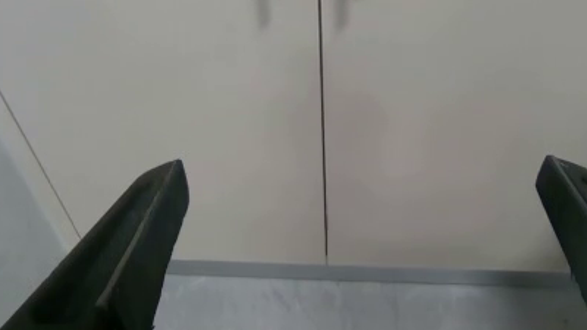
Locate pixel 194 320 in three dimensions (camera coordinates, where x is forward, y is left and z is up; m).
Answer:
(0.889, 0.183, -0.291)

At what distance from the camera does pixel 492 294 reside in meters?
0.866

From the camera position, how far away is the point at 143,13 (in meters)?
0.554

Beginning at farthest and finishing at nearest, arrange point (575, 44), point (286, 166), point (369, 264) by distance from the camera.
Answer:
1. point (369, 264)
2. point (286, 166)
3. point (575, 44)

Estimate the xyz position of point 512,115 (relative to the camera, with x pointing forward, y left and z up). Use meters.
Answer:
(0.583, -0.275, 0.063)

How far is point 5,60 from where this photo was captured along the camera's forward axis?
616mm

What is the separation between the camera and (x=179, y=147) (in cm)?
67.7

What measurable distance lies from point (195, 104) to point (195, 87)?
0.089ft

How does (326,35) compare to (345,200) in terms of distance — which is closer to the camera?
(326,35)

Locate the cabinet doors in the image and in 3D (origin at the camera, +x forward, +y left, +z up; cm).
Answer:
[479, 88], at (56.4, -22.4, 9.2)

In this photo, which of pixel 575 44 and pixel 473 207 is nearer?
pixel 575 44

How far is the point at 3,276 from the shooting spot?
2.342 ft

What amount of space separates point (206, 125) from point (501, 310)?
24.43 inches

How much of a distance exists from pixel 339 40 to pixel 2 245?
562 mm

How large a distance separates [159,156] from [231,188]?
0.111m

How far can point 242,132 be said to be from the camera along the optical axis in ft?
2.128

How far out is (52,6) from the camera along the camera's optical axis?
0.562 metres

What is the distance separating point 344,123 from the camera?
62.1 cm
